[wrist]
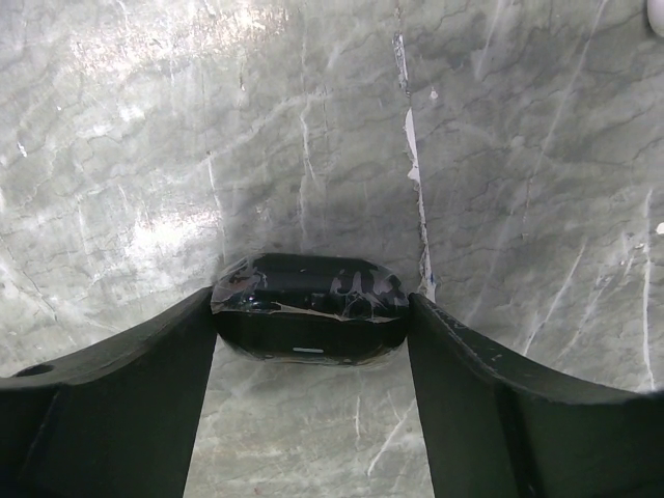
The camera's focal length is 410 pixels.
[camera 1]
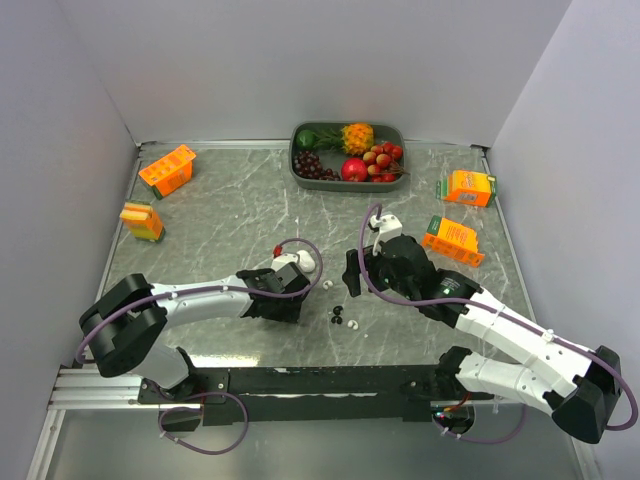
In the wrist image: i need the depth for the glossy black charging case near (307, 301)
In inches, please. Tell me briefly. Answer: Roughly 4.9 inches from the viewpoint.
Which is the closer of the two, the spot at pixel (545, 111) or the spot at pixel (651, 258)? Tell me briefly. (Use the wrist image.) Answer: I'd say the spot at pixel (545, 111).
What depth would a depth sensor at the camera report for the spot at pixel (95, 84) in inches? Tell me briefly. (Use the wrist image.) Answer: Somewhere near 4.9 inches.
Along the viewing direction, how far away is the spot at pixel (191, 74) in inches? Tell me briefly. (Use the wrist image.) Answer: About 4.8 inches.
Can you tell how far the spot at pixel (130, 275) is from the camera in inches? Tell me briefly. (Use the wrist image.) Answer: Depth: 5.9 inches.
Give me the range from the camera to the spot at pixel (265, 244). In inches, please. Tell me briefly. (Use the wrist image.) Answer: About 5.7 inches from the camera.
